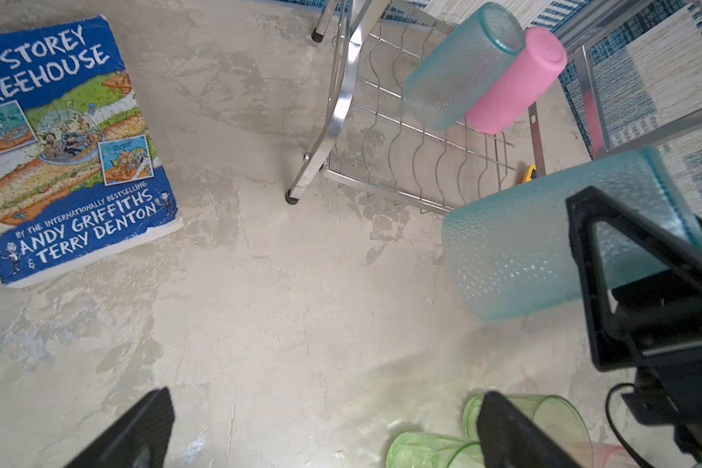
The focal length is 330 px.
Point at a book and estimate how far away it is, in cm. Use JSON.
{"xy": [61, 158], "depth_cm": 27.3}
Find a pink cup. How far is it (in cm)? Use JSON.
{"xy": [533, 73], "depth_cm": 36.9}
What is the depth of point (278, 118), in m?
0.396
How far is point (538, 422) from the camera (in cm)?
32.3
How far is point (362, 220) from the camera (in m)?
0.399
